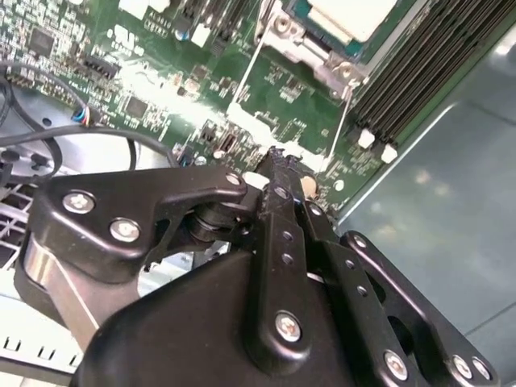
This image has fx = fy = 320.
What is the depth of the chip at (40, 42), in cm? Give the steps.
Physical size ≈ 1.3 cm
Edges: (37, 53), (45, 32)
Size in the image = sqrt((45 - 37)^2 + (53 - 32)^2) = 22 px
Distance from the camera = focal length * physical size / size in the image = 320 * 1.3 / 22 = 18.9 cm
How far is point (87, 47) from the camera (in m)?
0.178
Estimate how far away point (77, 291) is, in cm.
6.3
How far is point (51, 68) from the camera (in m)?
0.183
